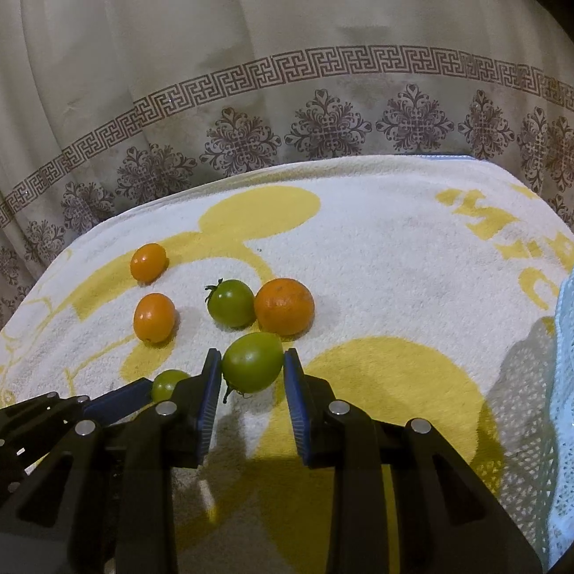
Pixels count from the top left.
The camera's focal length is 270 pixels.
- Ignore everything else; how wide is the large orange located at (283, 303)? Tell me briefly.
- Looks like 3.8 centimetres.
- How far does the large orange located at (283, 303) sit from the larger green tomato located at (251, 363)? Tell me briefly.
- My estimate is 5.9 centimetres.
- Work out how far the large orange located at (283, 303) is from the camera's viewpoint. Tell me briefly.
- Maybe 16.6 centimetres.
- How far does the camera sit from the larger green tomato located at (251, 363)? Tell me briefly.
- Roughly 11.6 centimetres.
